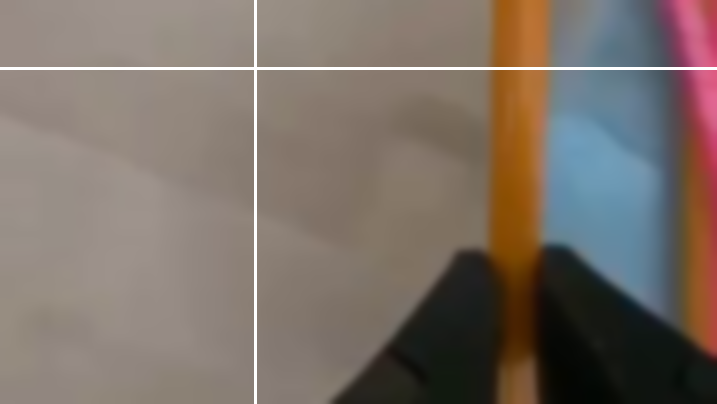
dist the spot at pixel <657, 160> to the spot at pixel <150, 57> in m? Roughly 0.14 m in a straight line.
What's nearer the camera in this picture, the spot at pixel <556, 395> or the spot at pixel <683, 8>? Going with the spot at pixel <556, 395>.
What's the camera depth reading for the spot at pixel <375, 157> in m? The depth is 0.22 m.
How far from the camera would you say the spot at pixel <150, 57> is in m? It's 0.21 m away.
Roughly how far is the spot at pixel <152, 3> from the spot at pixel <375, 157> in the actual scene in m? 0.07 m
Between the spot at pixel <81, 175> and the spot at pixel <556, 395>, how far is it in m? Roughly 0.16 m in a straight line.
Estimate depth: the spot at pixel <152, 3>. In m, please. Looks like 0.21 m.
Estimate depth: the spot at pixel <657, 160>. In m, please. It's roughly 0.21 m from the lens.
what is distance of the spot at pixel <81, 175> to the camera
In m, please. Roughly 0.22 m.
